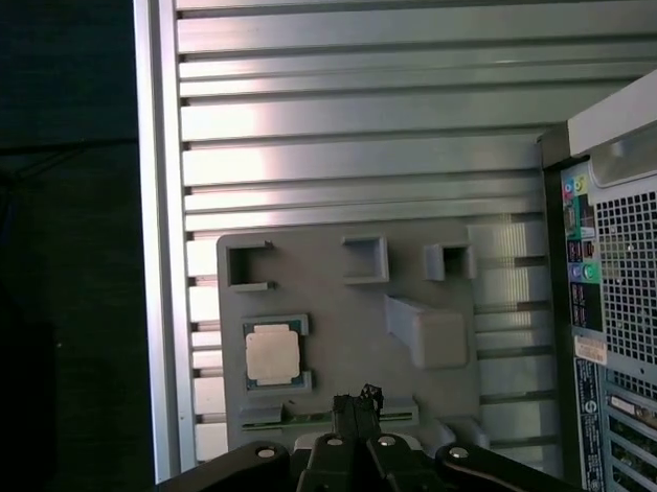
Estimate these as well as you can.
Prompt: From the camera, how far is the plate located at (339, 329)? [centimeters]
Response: 35.6cm.

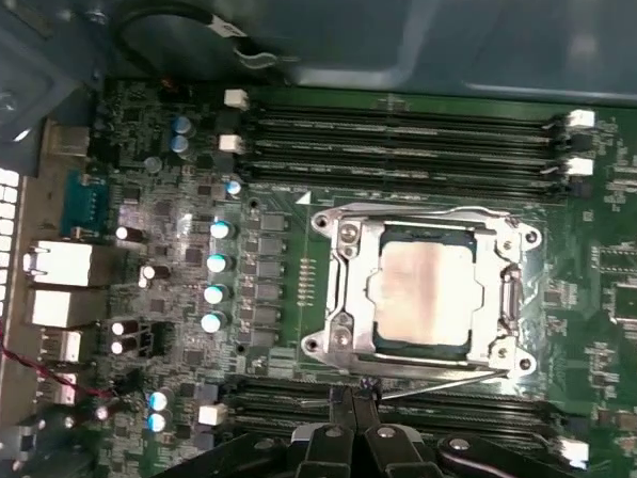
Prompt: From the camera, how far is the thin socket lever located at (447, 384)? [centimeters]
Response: 18.4cm.

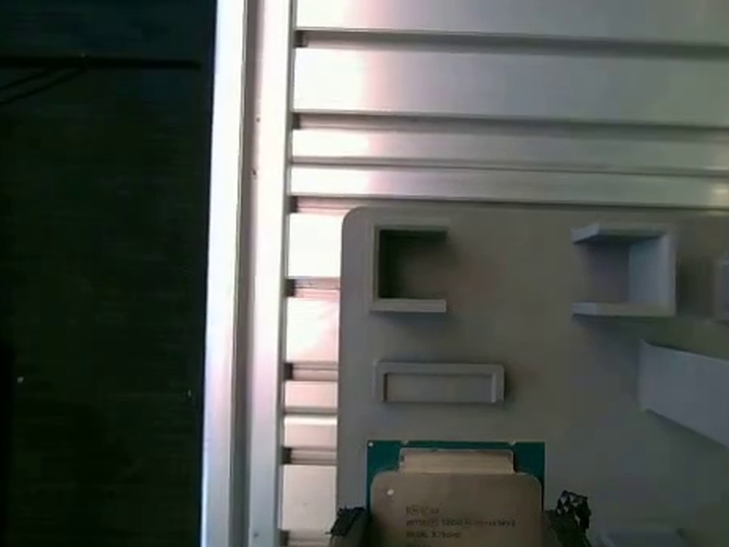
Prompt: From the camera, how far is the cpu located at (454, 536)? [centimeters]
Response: 15.2cm.

